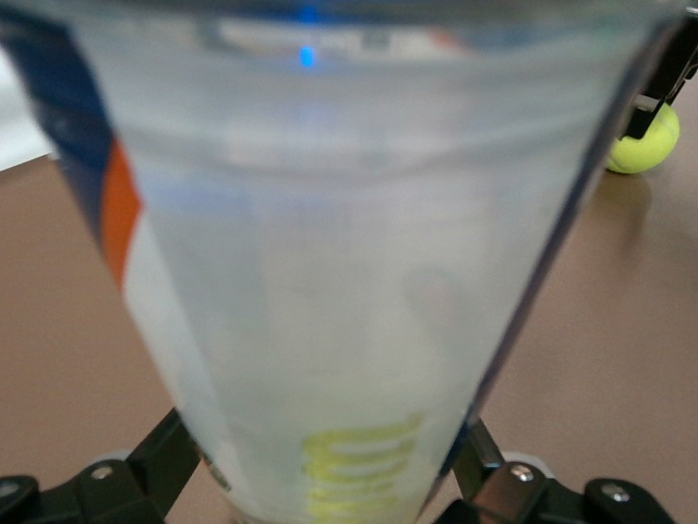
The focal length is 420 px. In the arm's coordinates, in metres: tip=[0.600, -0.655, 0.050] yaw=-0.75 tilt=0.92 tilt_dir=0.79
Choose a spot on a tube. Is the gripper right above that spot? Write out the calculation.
Tube: at (360, 273)
Where the gripper would land: (325, 426)
Offset right in the image ~ 0.011 m
Offset up in the image ~ 0.024 m
Image right, in the arm's axes = (cos(yaw), sin(yaw)) = (cos(-0.75), sin(-0.75)) = (0.732, -0.682)
Image up, in the arm's axes = (-sin(yaw), cos(yaw)) = (0.682, 0.732)
Move = offset right * image right + offset up * image up = 0.011 * (0.732, -0.682) + 0.024 * (0.682, 0.732) = (0.024, 0.010) m
Target = tip + move = (0.600, -0.655) + (0.024, 0.010) = (0.624, -0.645) m
Distance to move = sqrt(0.024**2 + 0.010**2) = 0.026 m
Lined up (within 0.02 m)? 0.026 >= 0.02, so no
